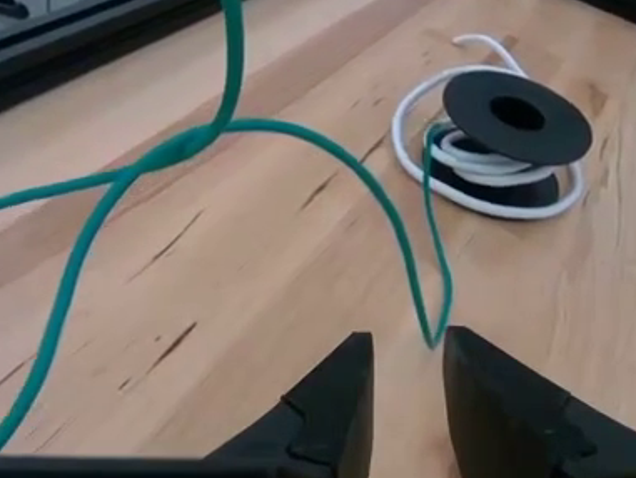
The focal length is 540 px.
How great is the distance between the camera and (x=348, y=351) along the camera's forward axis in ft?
0.303

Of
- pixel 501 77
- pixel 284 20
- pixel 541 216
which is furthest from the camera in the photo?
pixel 284 20

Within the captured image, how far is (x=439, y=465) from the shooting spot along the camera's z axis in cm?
15.4

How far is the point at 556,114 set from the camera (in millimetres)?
235

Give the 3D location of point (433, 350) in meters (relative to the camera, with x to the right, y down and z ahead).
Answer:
(0.040, 0.038, 0.181)

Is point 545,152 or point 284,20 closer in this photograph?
point 545,152

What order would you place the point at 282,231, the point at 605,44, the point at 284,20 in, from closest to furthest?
the point at 282,231 < the point at 284,20 < the point at 605,44

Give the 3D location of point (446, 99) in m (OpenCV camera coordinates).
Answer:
(0.055, -0.059, 0.230)

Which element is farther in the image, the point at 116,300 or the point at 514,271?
the point at 514,271

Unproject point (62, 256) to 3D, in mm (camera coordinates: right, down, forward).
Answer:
(-84, 6, 185)

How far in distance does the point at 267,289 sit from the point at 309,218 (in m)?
0.040

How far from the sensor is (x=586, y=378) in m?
0.182

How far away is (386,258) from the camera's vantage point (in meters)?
0.207

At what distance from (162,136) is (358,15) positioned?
0.563 ft

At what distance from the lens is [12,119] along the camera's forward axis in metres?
0.228

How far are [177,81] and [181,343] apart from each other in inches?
5.68

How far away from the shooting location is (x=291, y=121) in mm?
257

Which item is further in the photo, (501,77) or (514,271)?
(501,77)

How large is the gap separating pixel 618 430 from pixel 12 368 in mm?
154

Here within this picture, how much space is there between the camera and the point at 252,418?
0.513 ft

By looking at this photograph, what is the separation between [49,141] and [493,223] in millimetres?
184

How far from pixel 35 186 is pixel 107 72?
0.260 ft

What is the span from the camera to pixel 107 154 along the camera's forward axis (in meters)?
0.223
